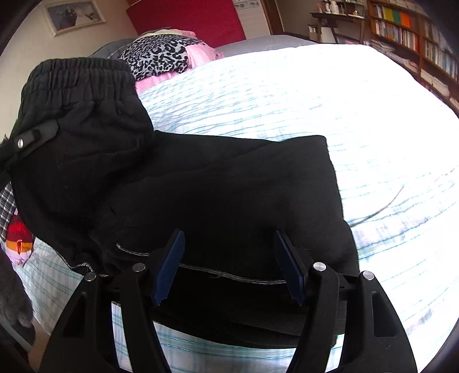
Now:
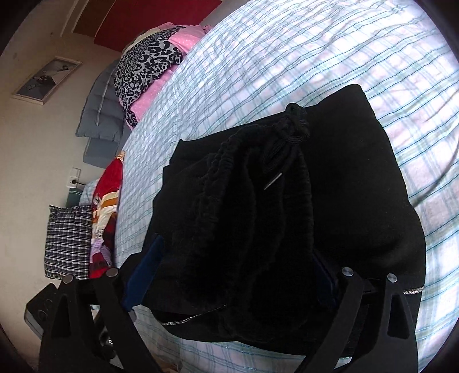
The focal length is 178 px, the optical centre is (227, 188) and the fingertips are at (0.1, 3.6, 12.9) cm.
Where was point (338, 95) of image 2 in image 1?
[305, 139]
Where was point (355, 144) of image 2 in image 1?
[309, 172]
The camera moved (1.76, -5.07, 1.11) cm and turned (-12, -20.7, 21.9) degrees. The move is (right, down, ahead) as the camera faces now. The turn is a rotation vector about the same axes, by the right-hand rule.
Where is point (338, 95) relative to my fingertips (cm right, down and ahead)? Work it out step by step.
Same point in image 1: (305, 139)
Lens distortion: too large to triangulate
Estimated depth ≈ 12.0 cm
Right of the camera ≈ 9.9 cm
Down from the camera ≈ -8.3 cm
From the fingertips = (right, down, depth) - fingertips = (9.9, -8.3, 12.0) - (0.1, 3.6, 12.9) = (9.8, -11.9, -0.9) cm
Would closing now pinch that exact spot? no
